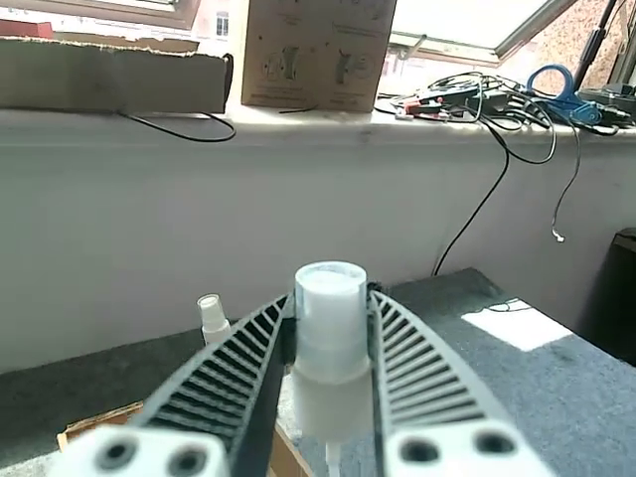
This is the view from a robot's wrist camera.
1. which is nearer, the surface at column 79, row 262 or the surface at column 479, row 396
The surface at column 479, row 396
2. The surface at column 530, row 256 vs the surface at column 220, row 157, which is nearer the lens?
The surface at column 220, row 157
3. From the camera's point of view, which is nearer: the surface at column 617, row 45 or the surface at column 296, row 125?
The surface at column 296, row 125
4. Give an estimate of the distance between the surface at column 296, row 125 and the surface at column 617, row 45. I need it in centimeters.
104.9 centimeters
5. How far is the surface at column 64, row 300 from me, looking through this camera (centimeters)?
44.9 centimeters
6. What is the true 3D distance from the surface at column 64, row 300 to the surface at column 479, row 396 (centimeters)?
46.0 centimeters
